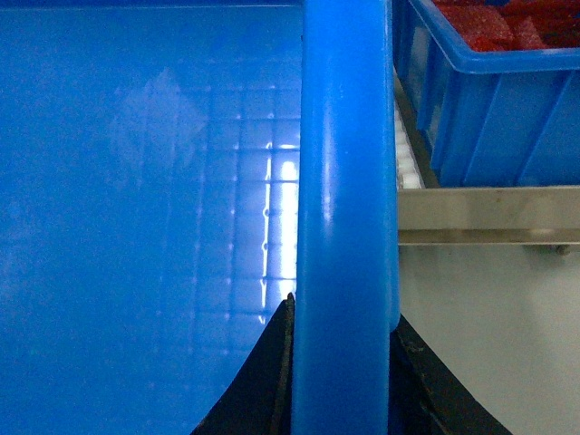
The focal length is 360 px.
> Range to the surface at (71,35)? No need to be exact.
Maybe 26 cm.
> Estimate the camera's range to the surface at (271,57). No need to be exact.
25 cm from the camera.
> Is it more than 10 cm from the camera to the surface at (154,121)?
Yes
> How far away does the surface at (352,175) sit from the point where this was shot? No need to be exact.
It's roughly 7 cm from the lens.
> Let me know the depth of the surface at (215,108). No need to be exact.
24 cm or so.
